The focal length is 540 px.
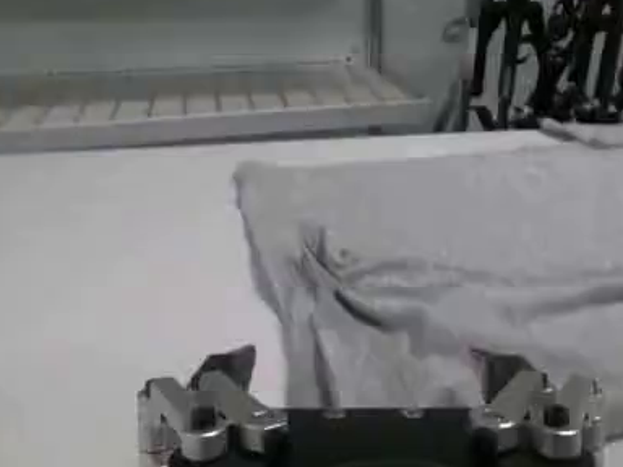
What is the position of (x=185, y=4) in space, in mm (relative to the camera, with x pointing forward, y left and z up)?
(1139, 266, 487)

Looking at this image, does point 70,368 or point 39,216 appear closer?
point 70,368

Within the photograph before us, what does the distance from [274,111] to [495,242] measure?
0.61 meters

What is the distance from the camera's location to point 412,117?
93.4cm

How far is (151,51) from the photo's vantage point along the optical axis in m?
1.17

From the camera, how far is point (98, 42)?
1.14m

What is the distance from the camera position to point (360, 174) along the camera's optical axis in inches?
19.04

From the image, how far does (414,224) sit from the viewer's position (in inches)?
15.48

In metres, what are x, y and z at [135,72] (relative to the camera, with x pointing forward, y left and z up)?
(1.165, 0.379, 0.349)

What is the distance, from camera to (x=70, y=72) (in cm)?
115.9

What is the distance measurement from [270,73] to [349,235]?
34.13 inches

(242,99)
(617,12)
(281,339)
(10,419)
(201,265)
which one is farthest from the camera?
(617,12)

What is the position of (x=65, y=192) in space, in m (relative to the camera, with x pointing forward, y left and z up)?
(0.457, 0.207, 0.035)

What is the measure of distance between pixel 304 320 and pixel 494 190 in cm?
23.5

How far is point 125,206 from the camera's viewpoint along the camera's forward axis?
43.2 centimetres

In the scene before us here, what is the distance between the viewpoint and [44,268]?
34.7 centimetres

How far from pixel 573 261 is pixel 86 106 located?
2.832ft

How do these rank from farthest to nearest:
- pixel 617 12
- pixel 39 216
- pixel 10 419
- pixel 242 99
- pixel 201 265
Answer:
1. pixel 617 12
2. pixel 242 99
3. pixel 39 216
4. pixel 201 265
5. pixel 10 419

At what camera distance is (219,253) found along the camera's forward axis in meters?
0.36

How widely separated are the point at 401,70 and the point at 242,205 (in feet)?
2.49

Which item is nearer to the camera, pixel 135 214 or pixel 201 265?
pixel 201 265

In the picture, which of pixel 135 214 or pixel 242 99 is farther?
pixel 242 99

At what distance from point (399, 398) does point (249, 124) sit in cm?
72.6
